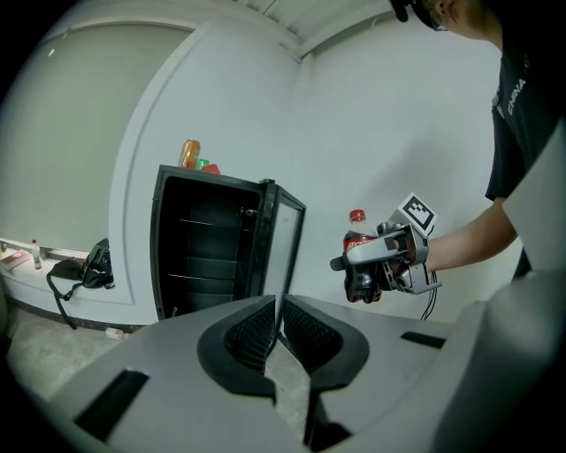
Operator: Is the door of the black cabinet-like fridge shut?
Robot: No, it's open
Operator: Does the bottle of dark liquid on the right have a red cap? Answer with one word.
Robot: Yes
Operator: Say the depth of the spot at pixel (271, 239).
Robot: Around 0.448 metres
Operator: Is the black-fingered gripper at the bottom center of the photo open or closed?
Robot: Closed or nearly closed
